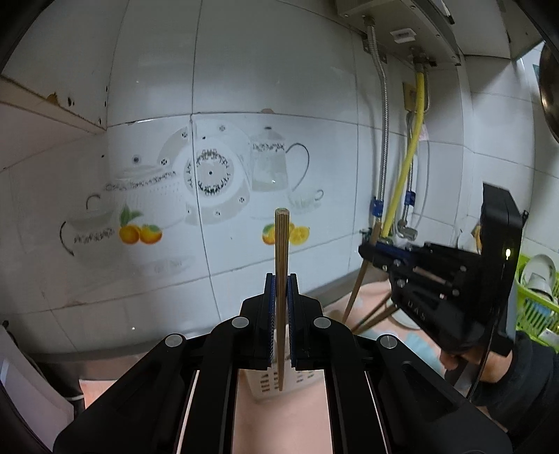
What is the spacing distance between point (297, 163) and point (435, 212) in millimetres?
507

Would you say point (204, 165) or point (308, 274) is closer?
point (204, 165)

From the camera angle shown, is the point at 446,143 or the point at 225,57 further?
the point at 446,143

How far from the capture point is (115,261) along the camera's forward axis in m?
0.242

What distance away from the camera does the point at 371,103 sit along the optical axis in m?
0.405

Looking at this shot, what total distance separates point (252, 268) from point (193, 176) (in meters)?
0.187

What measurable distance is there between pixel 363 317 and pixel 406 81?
69.6 cm

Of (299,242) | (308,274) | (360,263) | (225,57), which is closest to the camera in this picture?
(225,57)

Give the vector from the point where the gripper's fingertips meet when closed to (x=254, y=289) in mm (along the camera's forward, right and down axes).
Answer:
(255, -50, 83)

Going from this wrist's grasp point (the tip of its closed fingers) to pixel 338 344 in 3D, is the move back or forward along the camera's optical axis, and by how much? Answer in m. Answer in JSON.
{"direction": "back", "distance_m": 0.065}

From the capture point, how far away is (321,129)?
1.177 feet

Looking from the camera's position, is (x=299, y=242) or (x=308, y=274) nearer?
(x=299, y=242)

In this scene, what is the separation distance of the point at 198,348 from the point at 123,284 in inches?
11.20

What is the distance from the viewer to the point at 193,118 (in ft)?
0.818

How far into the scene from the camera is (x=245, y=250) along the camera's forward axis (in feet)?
1.159

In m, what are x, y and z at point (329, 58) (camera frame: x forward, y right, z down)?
(0.320, 0.095, -0.329)

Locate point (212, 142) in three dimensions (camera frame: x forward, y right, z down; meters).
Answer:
(0.274, -0.096, -0.116)

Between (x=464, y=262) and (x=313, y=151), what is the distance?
29.8 centimetres

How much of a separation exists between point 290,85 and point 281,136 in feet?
0.311

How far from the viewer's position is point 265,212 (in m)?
0.351

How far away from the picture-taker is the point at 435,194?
0.538 metres

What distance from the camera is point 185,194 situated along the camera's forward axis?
0.908 ft

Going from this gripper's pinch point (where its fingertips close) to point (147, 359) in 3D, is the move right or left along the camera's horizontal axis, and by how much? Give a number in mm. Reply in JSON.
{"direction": "left", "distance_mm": 46}

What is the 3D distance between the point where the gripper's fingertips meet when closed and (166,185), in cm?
22.0

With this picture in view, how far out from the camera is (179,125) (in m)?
0.243

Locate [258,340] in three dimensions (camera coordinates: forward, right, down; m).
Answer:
(0.074, -0.009, 0.044)

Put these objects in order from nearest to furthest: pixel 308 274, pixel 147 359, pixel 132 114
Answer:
1. pixel 147 359
2. pixel 132 114
3. pixel 308 274
